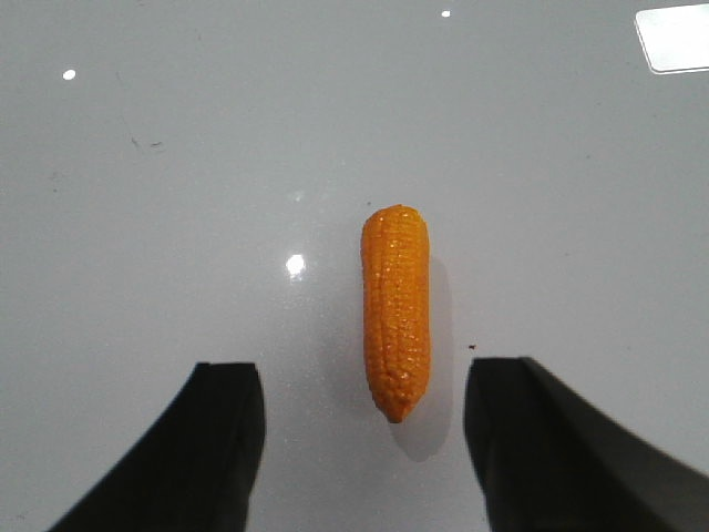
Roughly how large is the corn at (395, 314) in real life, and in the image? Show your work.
Real size ~ 13.4 cm
Edges: (394, 205), (396, 422)
Apparent size = sqrt((396 - 394)**2 + (422 - 205)**2) = 217 px
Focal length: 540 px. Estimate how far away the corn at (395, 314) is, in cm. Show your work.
Depth = focal length * real size / apparent size = 540 * 13.4 / 217 = 33.3 cm
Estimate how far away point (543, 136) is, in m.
0.42
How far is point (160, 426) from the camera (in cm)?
9.1
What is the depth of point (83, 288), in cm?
40.9
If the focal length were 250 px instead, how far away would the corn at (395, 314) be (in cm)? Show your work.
Depth = focal length * real size / apparent size = 250 * 13.4 / 217 = 15.4 cm
